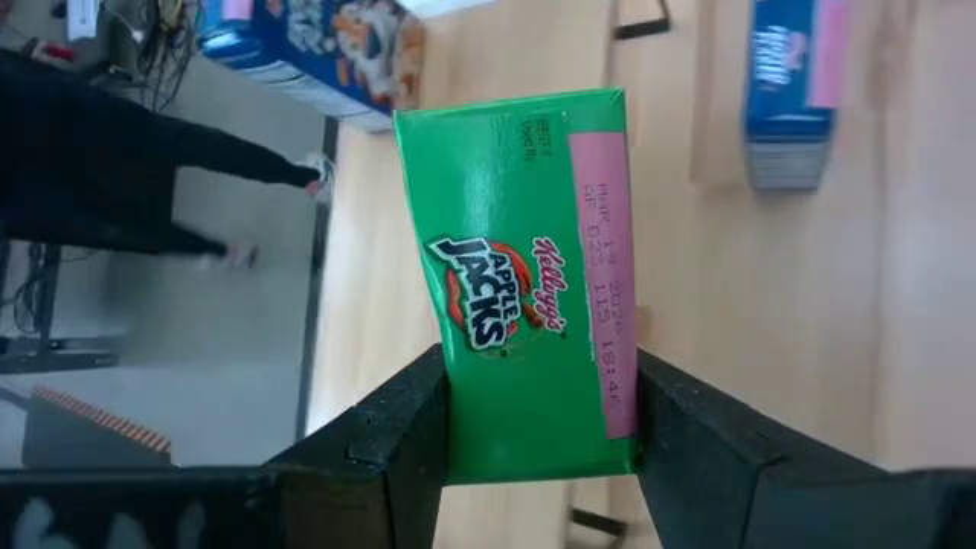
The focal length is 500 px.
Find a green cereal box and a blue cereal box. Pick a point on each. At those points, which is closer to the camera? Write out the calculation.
Green cereal box: at (513, 162), depth ≈ 8.2 cm
Blue cereal box: at (330, 51), depth ≈ 26.3 cm
Depths: 8.2 < 26.3
Answer: green cereal box
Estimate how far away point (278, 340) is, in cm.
184.2
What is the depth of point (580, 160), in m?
0.08
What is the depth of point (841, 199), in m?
0.33
